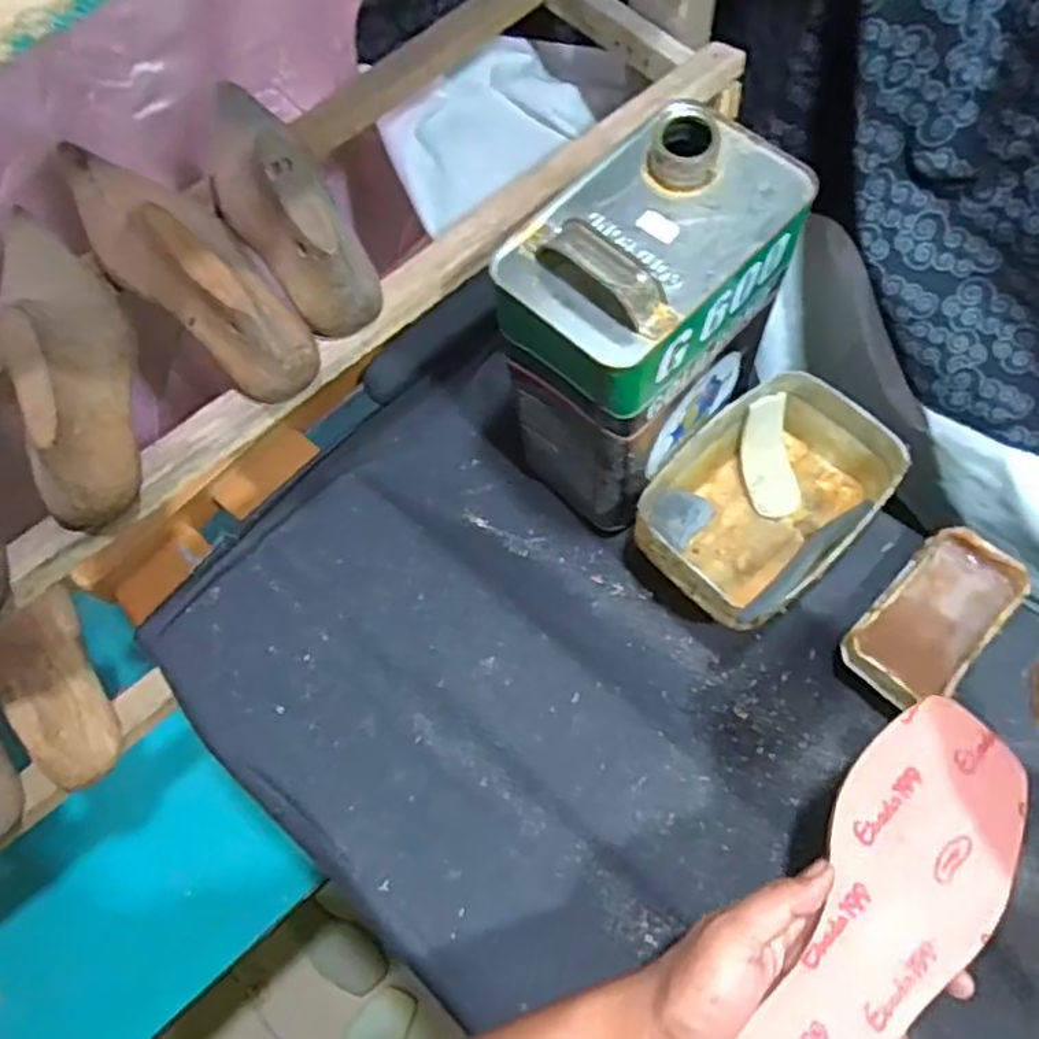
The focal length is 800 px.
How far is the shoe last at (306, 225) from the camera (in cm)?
48.6
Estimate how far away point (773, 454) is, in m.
0.54
